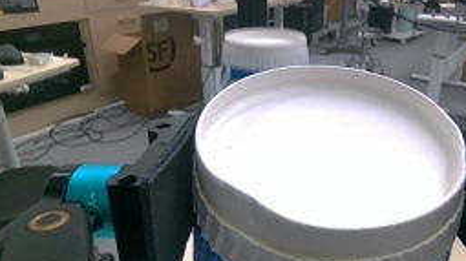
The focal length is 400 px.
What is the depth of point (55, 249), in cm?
6.0
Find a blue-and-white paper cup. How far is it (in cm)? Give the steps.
Position in the image: (329, 167)
Opposite edges: (198, 210), (459, 210)
Span in pixels = 459 - 198 = 261 px
True span: about 5.3 cm
Depth = focal length * true span / span in pixels = 400 * 5.3 / 261 = 8.1 cm
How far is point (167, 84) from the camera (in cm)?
262.2
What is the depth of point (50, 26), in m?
2.346
